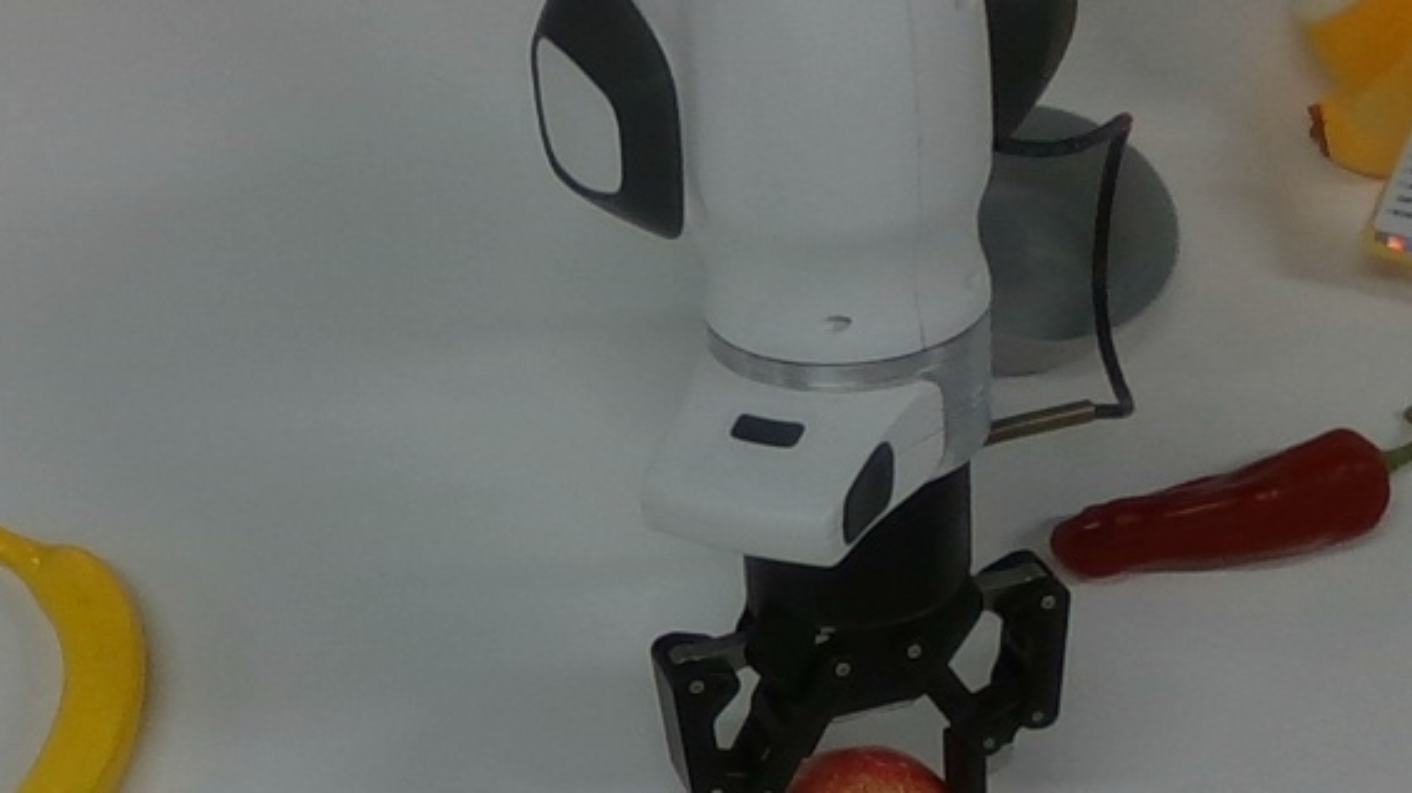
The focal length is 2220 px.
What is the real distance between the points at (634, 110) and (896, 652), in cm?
21.0
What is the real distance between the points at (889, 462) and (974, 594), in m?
0.11
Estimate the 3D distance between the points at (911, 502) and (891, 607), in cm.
3.7
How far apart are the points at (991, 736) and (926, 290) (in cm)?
20.0
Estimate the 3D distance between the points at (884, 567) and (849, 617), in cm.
2.2
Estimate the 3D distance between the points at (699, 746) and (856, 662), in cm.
6.0
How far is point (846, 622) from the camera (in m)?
0.72
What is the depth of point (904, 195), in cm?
63.0
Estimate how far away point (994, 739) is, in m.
0.78
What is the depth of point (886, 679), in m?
0.76
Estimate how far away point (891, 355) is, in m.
0.66
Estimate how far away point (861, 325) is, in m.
0.65
